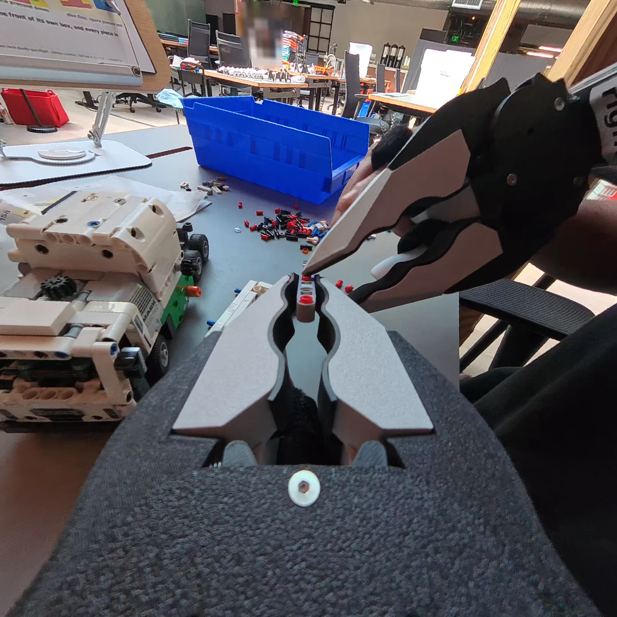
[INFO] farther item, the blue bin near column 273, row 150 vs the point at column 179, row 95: The point at column 179, row 95.
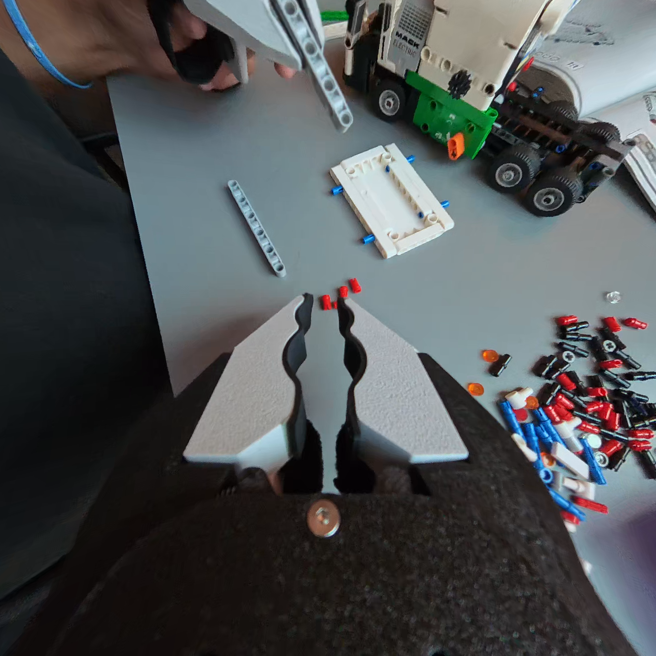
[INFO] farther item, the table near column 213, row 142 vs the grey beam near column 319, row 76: The table.
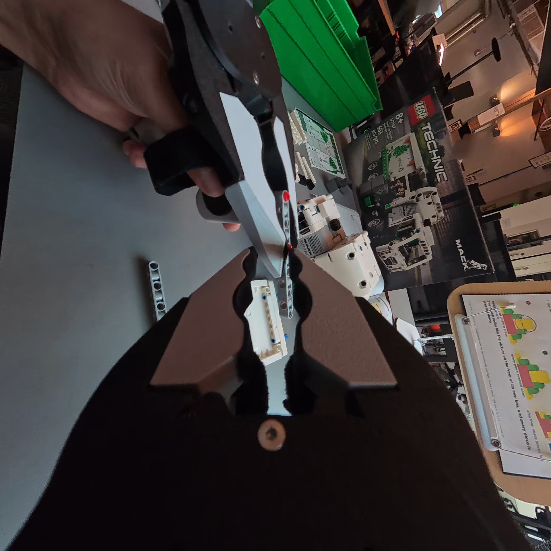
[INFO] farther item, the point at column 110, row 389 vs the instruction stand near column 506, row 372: The instruction stand near column 506, row 372.
